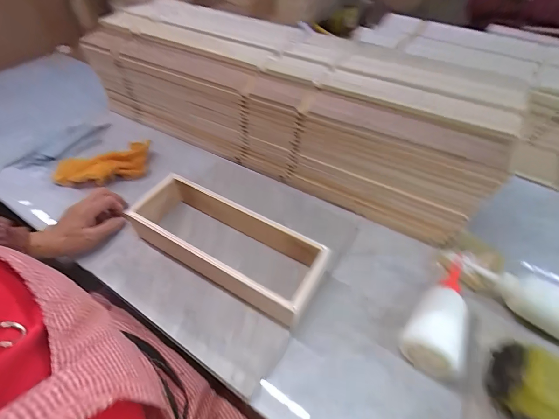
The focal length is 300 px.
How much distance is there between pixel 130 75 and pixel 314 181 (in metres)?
0.412

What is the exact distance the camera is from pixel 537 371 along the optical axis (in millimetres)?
308

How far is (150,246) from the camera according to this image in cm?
46.7

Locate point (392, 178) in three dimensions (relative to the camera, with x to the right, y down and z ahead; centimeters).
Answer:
(16.7, -4.6, 44.3)

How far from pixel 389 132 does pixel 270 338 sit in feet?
1.026

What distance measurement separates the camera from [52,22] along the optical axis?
0.939 meters

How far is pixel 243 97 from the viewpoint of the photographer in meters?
0.468

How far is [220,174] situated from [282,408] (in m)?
0.446

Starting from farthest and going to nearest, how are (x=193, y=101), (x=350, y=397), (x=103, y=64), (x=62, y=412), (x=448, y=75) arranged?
(x=103, y=64), (x=193, y=101), (x=448, y=75), (x=350, y=397), (x=62, y=412)

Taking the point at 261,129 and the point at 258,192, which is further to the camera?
the point at 258,192

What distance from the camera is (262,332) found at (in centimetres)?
38.9

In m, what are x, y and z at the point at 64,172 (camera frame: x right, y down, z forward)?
(-0.403, -0.068, 0.563)

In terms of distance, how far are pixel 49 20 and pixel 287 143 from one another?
98.2 centimetres

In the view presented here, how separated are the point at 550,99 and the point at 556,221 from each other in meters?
0.260

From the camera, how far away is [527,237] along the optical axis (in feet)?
1.710

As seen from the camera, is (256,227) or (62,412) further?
(256,227)

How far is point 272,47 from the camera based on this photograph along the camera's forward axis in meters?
0.527

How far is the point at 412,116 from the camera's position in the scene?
0.417m

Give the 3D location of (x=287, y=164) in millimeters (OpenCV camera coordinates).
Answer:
(14, -79, 533)

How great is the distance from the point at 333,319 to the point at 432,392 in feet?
0.448

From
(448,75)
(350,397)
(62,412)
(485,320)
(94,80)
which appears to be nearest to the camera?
(62,412)

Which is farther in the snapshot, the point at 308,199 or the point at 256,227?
the point at 308,199

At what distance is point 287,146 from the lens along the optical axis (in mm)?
499
